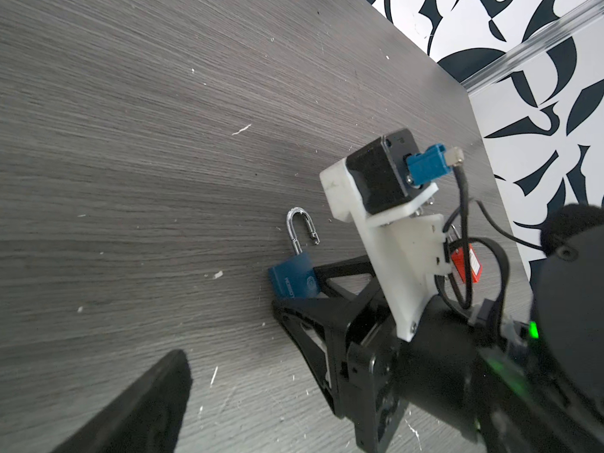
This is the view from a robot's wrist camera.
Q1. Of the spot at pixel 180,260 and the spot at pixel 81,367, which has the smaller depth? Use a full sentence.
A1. The nearer to the camera, of the spot at pixel 180,260 and the spot at pixel 81,367, is the spot at pixel 81,367.

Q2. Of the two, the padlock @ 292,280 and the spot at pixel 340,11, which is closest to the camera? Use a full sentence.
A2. Of the padlock @ 292,280 and the spot at pixel 340,11, the shallower in depth is the padlock @ 292,280.

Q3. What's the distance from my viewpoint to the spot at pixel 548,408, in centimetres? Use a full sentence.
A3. Along the camera's viewing axis, the spot at pixel 548,408 is 6.6 centimetres out.

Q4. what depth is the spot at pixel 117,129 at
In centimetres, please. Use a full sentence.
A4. The image puts the spot at pixel 117,129 at a depth of 19.3 centimetres.

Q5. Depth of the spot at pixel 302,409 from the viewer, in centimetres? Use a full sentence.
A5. The spot at pixel 302,409 lies at roughly 22.1 centimetres from the camera.

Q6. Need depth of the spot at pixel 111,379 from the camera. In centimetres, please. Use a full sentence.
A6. From where the picture was taken, the spot at pixel 111,379 is about 16.4 centimetres away.

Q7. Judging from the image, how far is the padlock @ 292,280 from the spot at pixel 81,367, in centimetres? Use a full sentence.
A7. The 3D distance between the padlock @ 292,280 and the spot at pixel 81,367 comes to 12.4 centimetres.

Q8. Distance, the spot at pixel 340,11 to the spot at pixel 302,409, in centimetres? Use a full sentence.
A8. The vector from the spot at pixel 340,11 to the spot at pixel 302,409 has a length of 47.7 centimetres.

